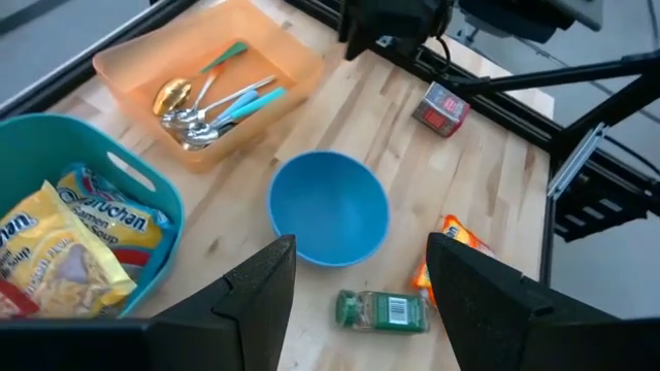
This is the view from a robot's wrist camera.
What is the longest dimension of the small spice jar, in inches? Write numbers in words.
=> Four inches
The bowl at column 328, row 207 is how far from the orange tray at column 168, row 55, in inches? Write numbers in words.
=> Thirteen inches
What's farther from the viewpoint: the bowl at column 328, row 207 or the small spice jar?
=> The bowl
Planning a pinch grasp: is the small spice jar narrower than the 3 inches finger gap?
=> Yes
